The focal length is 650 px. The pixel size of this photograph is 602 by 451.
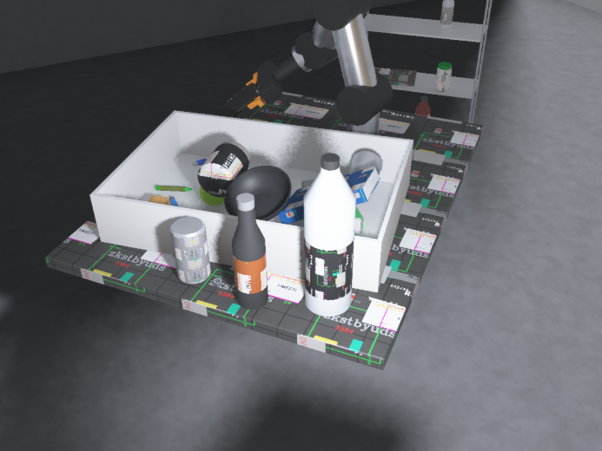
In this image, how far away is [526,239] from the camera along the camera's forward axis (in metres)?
2.438

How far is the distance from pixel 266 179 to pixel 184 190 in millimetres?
274

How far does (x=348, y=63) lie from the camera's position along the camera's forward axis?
1.487 metres

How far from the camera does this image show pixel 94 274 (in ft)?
4.319

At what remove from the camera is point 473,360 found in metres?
1.964

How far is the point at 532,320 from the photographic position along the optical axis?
2097mm

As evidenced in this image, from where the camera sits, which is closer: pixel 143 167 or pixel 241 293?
pixel 241 293

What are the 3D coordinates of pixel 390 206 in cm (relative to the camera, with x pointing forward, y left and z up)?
(127.4, -17.4, 3.6)

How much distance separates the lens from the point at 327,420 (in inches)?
70.65

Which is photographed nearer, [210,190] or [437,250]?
[210,190]

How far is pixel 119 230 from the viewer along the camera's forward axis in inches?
53.40

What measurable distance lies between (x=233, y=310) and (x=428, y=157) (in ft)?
2.349

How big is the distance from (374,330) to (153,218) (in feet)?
1.621

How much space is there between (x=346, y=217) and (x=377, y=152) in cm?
48.5

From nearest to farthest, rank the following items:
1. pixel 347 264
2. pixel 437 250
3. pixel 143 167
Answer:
pixel 347 264 < pixel 143 167 < pixel 437 250

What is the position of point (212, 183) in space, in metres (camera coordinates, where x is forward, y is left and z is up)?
(1.392, 0.190, 0.090)

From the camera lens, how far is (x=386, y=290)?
125.8 cm
